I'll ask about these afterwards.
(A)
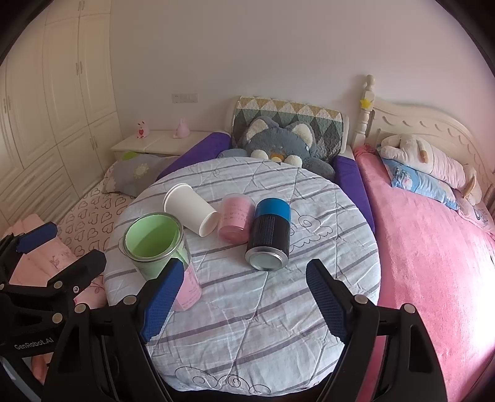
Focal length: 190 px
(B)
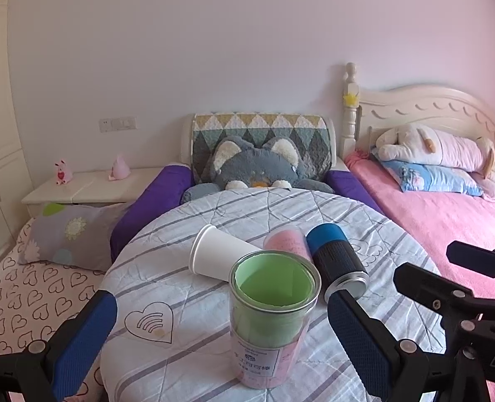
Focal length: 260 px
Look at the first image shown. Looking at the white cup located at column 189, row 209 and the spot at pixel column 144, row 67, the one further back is the spot at pixel column 144, row 67.
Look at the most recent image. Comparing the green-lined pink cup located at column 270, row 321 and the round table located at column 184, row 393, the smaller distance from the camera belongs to the green-lined pink cup.
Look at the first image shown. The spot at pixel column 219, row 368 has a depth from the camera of 17.8cm.
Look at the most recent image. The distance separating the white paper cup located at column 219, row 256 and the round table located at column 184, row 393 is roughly 17.7cm.
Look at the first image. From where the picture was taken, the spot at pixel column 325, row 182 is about 48.5cm away.
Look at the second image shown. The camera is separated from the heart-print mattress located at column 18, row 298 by 70.7cm.
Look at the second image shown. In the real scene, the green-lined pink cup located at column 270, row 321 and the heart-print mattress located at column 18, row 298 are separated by 118.4cm, point to point.
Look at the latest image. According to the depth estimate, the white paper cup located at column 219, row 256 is 32.5cm from the camera.
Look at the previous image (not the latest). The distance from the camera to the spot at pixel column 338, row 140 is 95.4cm.
